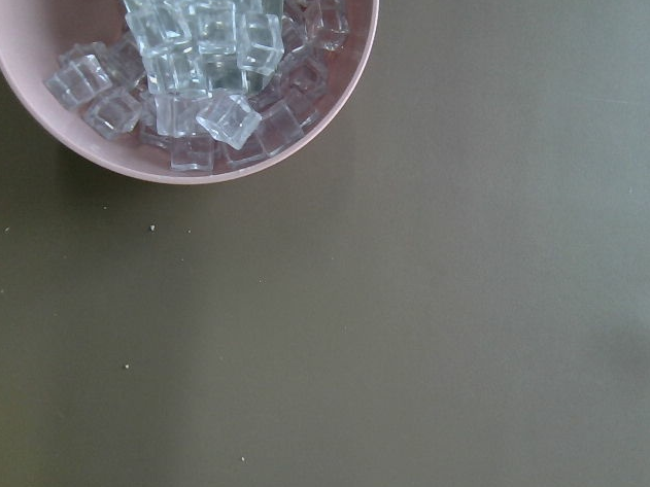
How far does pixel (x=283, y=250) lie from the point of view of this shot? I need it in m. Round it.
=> 0.34 m
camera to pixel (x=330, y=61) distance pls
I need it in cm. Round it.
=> 30 cm
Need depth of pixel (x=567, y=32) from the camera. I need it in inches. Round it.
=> 14 in
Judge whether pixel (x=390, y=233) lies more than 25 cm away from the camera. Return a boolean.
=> true
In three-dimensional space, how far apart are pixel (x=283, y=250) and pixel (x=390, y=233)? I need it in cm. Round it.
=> 8 cm
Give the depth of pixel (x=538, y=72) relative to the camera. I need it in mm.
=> 351 mm
